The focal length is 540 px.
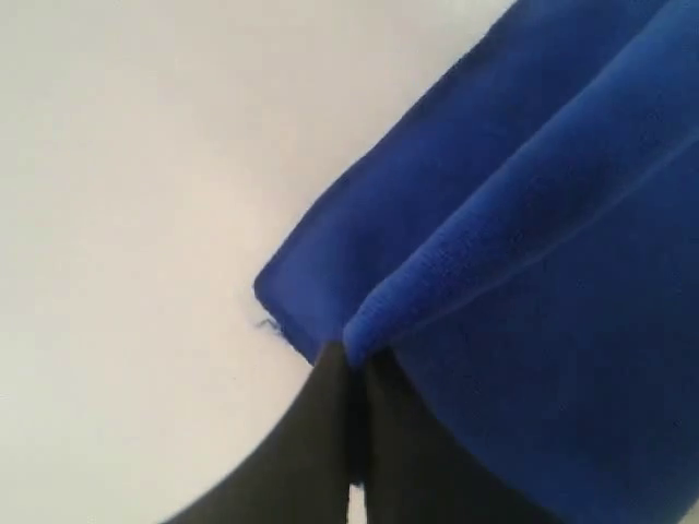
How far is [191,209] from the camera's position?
26.6 cm

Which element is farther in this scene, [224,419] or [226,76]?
[226,76]

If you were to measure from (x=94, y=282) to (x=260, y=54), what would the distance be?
0.468ft

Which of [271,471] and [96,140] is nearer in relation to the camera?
[271,471]

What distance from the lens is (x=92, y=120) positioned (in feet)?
0.954

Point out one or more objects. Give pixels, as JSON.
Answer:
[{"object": "towel", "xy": [525, 274]}]

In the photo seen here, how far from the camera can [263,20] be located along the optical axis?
287 millimetres

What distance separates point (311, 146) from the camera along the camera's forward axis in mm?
261

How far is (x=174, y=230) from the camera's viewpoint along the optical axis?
0.266 m

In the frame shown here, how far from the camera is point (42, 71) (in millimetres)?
304

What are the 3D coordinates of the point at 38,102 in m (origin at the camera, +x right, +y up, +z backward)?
(-0.170, 0.075, -0.299)

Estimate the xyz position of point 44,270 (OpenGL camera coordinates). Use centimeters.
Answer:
(-15.2, -1.6, -27.2)

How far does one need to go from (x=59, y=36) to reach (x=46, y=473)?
231 millimetres

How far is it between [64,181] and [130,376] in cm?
11.0

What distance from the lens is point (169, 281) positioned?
0.259m

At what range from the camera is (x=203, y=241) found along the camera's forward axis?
0.260m

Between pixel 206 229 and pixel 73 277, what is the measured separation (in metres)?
0.071

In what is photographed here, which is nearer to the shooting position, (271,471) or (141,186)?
(271,471)
